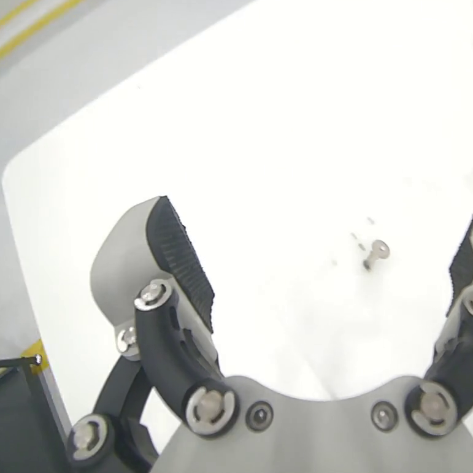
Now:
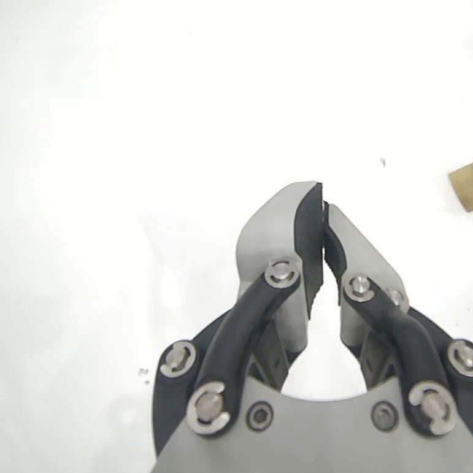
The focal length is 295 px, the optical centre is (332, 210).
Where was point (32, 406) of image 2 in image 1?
[166, 407]
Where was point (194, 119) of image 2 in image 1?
[250, 181]
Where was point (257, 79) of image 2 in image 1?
[290, 138]
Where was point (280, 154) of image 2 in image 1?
[317, 190]
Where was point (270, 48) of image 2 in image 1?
[297, 111]
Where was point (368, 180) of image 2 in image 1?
[396, 195]
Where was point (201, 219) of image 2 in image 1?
[265, 253]
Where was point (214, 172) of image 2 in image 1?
[270, 216]
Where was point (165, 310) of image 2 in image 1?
[249, 326]
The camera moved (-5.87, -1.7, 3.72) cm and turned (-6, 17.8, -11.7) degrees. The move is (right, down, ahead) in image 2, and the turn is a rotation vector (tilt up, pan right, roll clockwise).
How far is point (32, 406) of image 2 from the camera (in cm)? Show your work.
Same point in image 1: (166, 407)
Lens distortion: too large to triangulate
Estimated depth ~ 17.9 cm
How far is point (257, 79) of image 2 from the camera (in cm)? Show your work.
Same point in image 1: (290, 138)
Lens distortion: small
With the camera's turn undone = (290, 138) rotated by (6, -17.8, 11.7) degrees = (208, 78)
Parallax in x = 208 - 257 = -49 px
Pixels from centre = 208 - 332 = -124 px
Depth = (focal length * move right - pixels from centre * move ahead) / parallax = (295 * (-5.87) - (-124) * 3.72) / (-49) = (-1731.65 - (-461.28)) / (-49) = -1270.37 / (-49) = 25.9 cm
